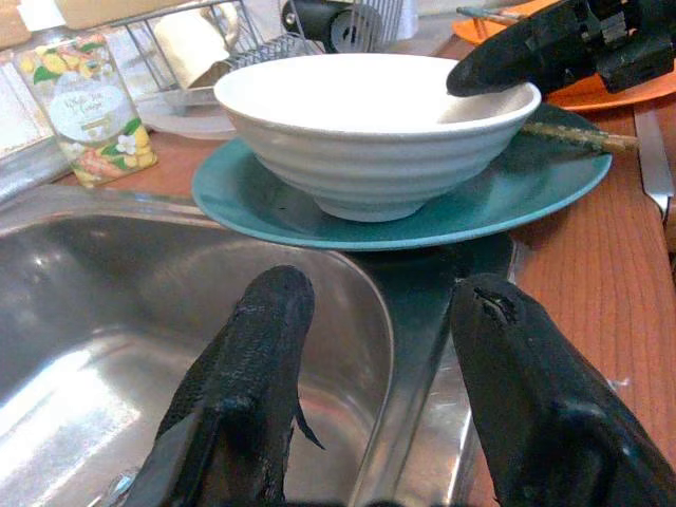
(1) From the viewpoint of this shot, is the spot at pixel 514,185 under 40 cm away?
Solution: Yes.
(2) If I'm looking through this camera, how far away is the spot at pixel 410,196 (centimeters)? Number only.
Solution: 19.0
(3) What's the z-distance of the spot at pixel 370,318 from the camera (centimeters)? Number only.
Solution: 20.9
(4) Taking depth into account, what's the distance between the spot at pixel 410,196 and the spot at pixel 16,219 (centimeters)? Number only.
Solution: 34.7
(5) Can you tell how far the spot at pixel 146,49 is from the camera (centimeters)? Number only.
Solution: 51.0
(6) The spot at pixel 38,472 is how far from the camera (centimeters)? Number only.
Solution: 32.9
